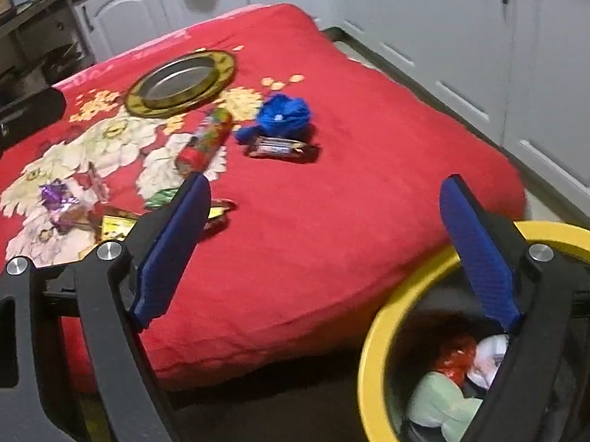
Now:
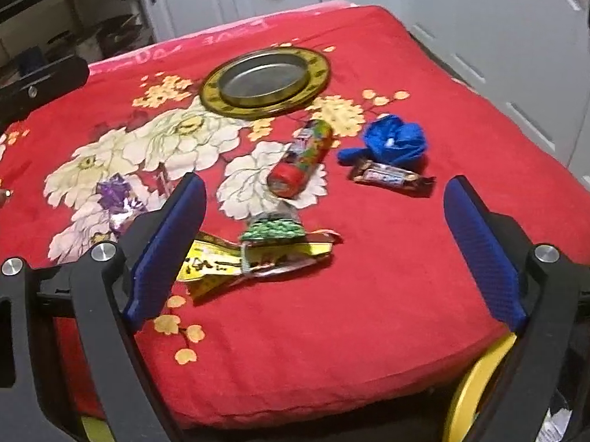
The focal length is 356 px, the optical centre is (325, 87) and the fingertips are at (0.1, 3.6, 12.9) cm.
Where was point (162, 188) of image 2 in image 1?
[91, 183]
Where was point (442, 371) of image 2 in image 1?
[335, 321]
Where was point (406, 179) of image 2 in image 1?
[293, 148]
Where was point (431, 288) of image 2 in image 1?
[315, 241]
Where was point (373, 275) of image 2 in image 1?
[263, 234]
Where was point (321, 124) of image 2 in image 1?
[221, 111]
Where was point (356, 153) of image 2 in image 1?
[250, 131]
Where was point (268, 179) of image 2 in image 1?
[176, 163]
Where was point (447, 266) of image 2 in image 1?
[329, 220]
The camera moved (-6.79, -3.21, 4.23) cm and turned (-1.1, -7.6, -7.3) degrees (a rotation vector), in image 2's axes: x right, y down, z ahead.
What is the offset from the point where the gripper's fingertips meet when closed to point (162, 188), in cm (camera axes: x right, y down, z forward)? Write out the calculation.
In image 1: (91, 183)
Lens distortion: noticeable, but triangulation still works here
Without the rotation = (91, 183) rotated by (1.1, 7.6, 7.3) degrees = (145, 144)
Parallax in y = 144 − 188 = -44 px
Pixels from centre = 144 − 87 = 57 px
Depth = (focal length × move down − pixels from centre × move ahead) / parallax = (356 × (-3.21) − 57 × 4.23) / (-44) = (-1142.76 − 241.11) / (-44) = -1383.87 / (-44) = 31.5 cm
Right of the camera ≈ -16.1 cm
Down from the camera ≈ 9.9 cm
Offset = (right, down, depth) − fingertips = (-16.1, 9.9, 31.5) − (0.1, 3.6, 12.9) = (-16.2, 6.3, 18.6) cm
Between the fingers? no
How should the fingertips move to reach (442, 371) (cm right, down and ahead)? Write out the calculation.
In image 1: (335, 321)
Lens distortion: too large to triangulate
Depth ≈ 18.5 cm
Right of the camera ≈ 8.4 cm
Down from the camera ≈ 20.6 cm
Offset = (right, down, depth) − fingertips = (8.4, 20.6, 18.5) − (0.1, 3.6, 12.9) = (8.3, 17.0, 5.6) cm
Between the fingers? no
